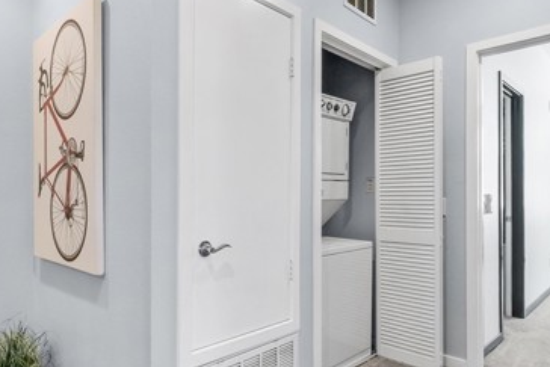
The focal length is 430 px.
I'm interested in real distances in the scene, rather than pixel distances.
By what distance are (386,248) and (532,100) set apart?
2766mm

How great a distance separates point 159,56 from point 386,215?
2130mm

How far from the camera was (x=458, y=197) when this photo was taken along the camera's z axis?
307cm

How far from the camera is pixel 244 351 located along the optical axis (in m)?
2.01

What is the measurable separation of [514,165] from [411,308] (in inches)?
84.8

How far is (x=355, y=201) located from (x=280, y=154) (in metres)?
1.45

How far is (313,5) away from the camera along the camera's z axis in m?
2.50

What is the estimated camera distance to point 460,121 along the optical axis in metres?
3.06

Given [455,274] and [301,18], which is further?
[455,274]

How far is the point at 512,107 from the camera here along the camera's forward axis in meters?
4.48

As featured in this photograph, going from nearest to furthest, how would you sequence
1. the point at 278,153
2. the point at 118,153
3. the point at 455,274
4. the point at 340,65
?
1. the point at 118,153
2. the point at 278,153
3. the point at 455,274
4. the point at 340,65

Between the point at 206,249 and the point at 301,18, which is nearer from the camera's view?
the point at 206,249

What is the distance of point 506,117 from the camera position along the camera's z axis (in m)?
4.40

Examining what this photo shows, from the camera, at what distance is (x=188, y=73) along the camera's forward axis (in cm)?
177

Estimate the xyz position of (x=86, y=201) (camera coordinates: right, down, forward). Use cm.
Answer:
(-88, 8, 196)

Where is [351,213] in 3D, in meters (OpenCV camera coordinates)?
(0.60, 0.24, 3.54)

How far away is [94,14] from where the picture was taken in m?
1.88

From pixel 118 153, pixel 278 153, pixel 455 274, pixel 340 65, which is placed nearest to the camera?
pixel 118 153

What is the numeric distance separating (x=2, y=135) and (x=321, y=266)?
199 centimetres

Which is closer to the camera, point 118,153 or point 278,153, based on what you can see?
point 118,153

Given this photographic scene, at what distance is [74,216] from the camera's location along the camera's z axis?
80.7 inches

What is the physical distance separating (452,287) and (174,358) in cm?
213

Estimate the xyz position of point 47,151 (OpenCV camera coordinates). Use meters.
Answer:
(-1.25, -0.17, 2.29)
